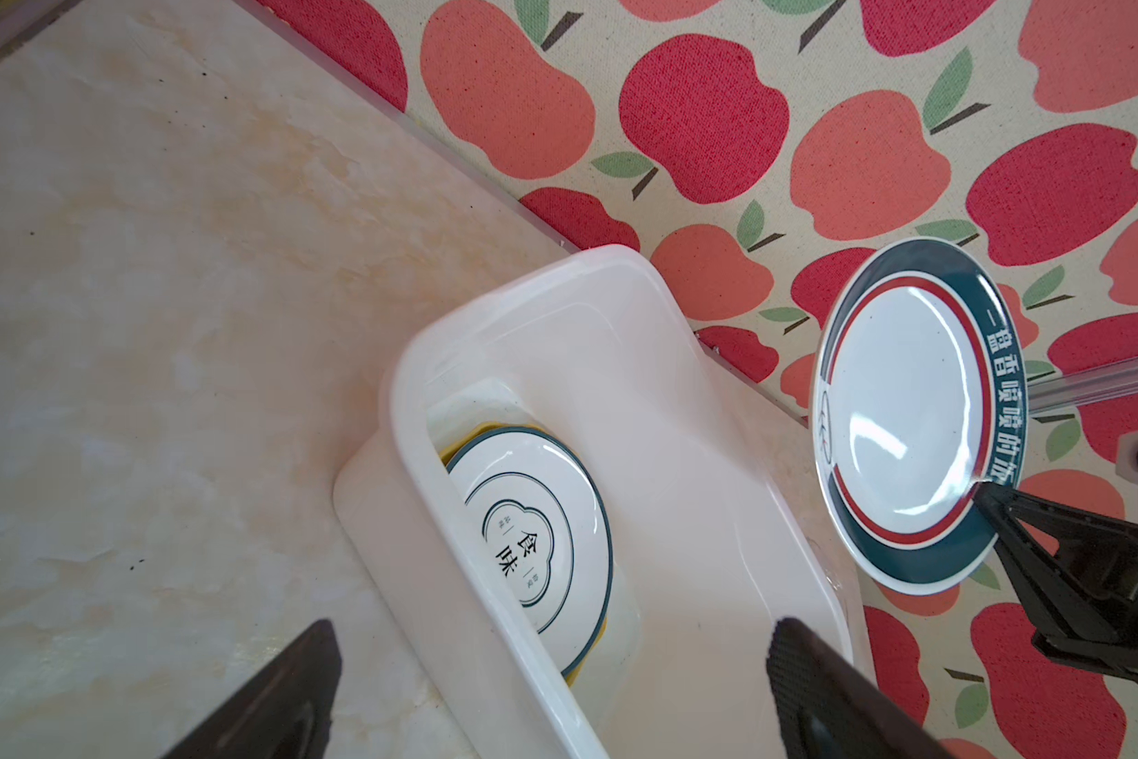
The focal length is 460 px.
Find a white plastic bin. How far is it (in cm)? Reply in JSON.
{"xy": [574, 351], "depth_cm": 38.0}
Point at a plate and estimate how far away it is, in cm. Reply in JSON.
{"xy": [919, 394], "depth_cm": 25.8}
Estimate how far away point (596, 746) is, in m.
0.18
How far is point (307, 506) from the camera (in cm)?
30.4
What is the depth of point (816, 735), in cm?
8.1
